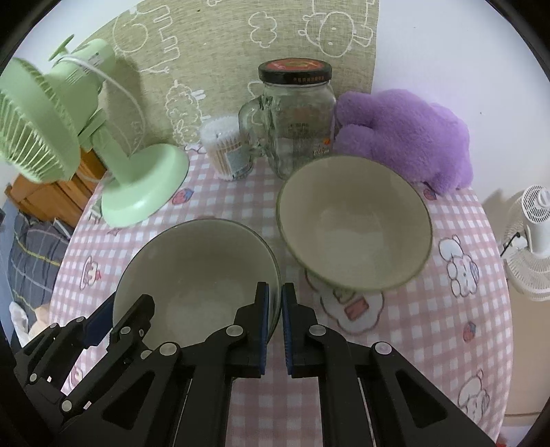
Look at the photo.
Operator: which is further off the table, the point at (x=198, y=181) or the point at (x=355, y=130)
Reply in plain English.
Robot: It's the point at (x=355, y=130).
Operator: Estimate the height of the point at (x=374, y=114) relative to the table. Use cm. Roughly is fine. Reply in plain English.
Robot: Its height is 7 cm.
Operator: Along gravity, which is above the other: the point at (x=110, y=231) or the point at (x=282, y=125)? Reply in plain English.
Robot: It's the point at (x=282, y=125).
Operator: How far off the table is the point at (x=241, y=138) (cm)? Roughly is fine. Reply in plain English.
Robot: It's 6 cm up.
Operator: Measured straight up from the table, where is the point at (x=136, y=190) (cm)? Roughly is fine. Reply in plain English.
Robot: Its height is 2 cm.
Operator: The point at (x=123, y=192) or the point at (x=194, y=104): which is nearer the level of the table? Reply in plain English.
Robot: It's the point at (x=123, y=192).
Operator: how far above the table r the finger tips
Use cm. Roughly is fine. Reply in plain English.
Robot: I'd estimate 6 cm.
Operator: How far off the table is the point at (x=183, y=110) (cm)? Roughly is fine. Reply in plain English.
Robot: It's 7 cm up.
